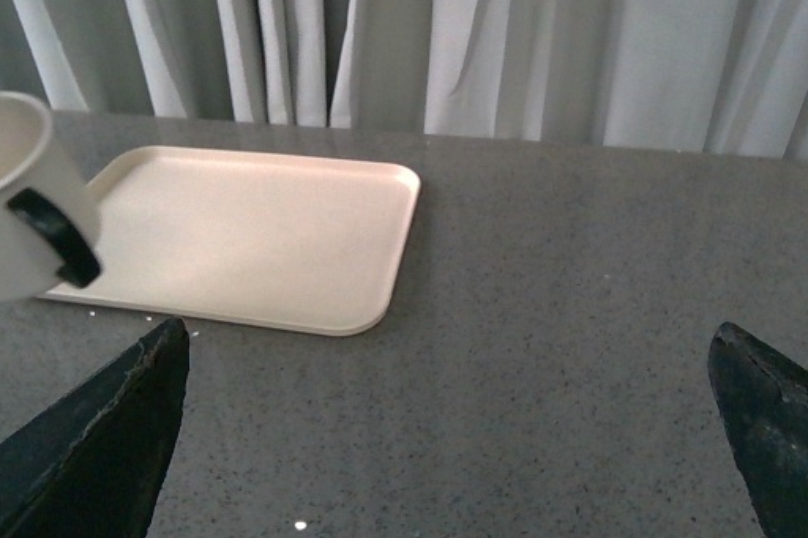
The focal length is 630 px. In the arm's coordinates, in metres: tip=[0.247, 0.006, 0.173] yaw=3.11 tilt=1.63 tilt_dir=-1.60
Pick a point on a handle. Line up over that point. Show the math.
Handle: pixel (79, 269)
Where the gripper would land: below the picture
Error right in the picture ≈ -0.190 m
Error up in the picture ≈ 0.213 m
Picture right, in the arm's axes = (cos(yaw), sin(yaw)) = (cos(3.11), sin(3.11)) = (-1.000, 0.032)
Picture up, in the arm's axes = (-sin(yaw), cos(yaw)) = (-0.032, -1.000)
Move = error right · picture right + error up · picture up = -0.190 · (-1.000, 0.032) + 0.213 · (-0.032, -1.000) = (0.183, -0.219) m
Target = tip + move = (0.247, 0.006) + (0.183, -0.219) = (0.430, -0.213) m
Length of the move = √(0.183² + (-0.219)²) = 0.285 m
Already lined up (within 0.02 m)? 0.285 ≥ 0.02, so no
